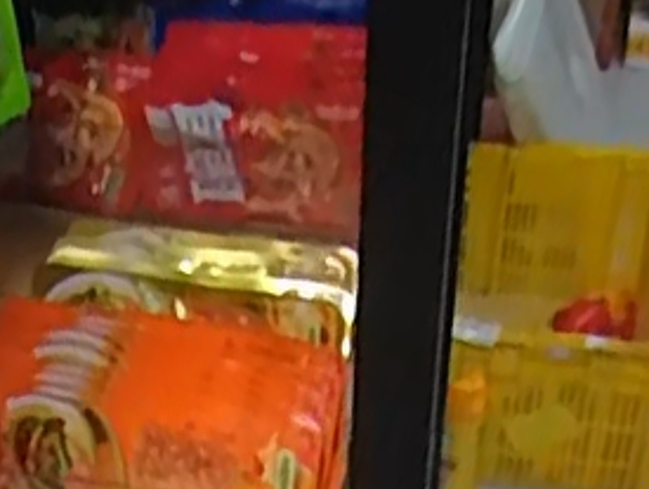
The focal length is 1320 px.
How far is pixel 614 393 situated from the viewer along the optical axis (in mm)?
2017

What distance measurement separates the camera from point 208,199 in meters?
0.765

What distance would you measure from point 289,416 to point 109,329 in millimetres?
89

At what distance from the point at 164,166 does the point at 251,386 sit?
0.849 ft

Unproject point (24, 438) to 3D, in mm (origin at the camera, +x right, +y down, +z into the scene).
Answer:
(-120, 78, 521)

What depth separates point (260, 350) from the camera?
545 mm

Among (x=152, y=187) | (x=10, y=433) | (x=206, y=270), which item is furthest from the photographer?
(x=152, y=187)

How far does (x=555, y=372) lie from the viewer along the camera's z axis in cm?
200.7

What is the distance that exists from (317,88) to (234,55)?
0.258 feet

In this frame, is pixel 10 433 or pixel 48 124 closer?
pixel 10 433

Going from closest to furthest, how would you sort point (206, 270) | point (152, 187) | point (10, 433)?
point (10, 433) < point (206, 270) < point (152, 187)

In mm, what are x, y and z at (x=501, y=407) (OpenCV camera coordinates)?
(267, 247, 2009)

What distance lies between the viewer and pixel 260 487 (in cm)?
50.2

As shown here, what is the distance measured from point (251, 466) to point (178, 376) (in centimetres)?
5.2

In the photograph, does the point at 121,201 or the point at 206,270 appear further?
the point at 121,201

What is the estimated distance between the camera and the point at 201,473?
0.502 meters

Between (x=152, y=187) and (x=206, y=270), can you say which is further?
(x=152, y=187)

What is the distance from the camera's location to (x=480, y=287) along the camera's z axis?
282.3 cm

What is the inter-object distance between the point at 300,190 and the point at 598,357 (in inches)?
51.60

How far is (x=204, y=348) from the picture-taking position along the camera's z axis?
54.5 cm

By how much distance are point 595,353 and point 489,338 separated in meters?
0.157

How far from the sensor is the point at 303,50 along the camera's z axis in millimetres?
766

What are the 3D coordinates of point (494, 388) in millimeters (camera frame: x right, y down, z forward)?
(256, 218, 2011)
